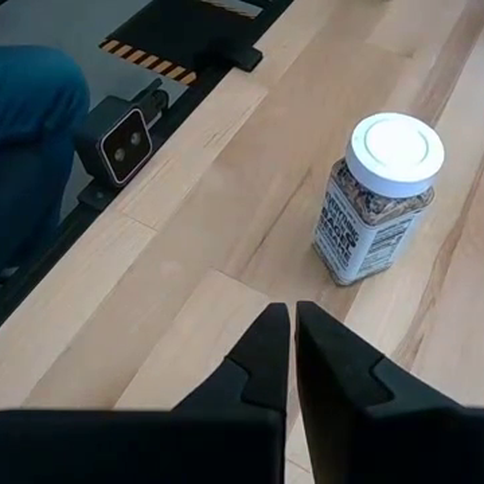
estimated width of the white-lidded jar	5.1 cm
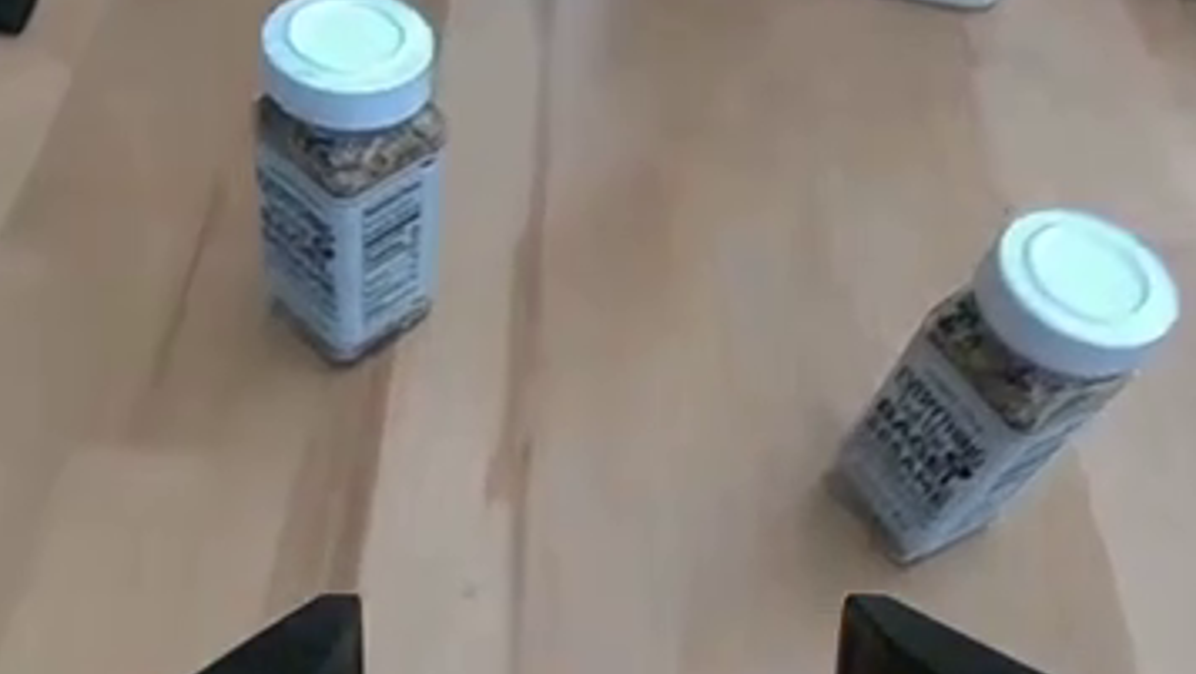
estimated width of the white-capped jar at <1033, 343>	4.8 cm
